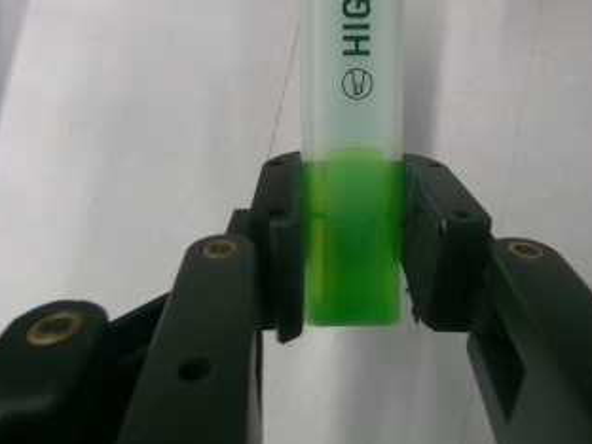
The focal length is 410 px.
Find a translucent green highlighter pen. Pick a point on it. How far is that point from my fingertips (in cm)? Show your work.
Where the fingertips would meet: pixel (340, 210), depth: about 10.8 cm
Translucent green highlighter pen: pixel (351, 63), depth: about 8.8 cm
Forward = object depth - fingertip depth = 8.8 - 10.8 = -2.0 cm
Right of the fingertips: about 0.2 cm
Down from the fingertips: about -3.0 cm
Distance = sqrt(forward^2 + right^2 + down^2) = sqrt((-2.0)^2 + 0.2^2 + (-3.0)^2) = 3.6 cm
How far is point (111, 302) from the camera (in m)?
0.166
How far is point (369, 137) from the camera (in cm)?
8.9
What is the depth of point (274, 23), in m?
0.172
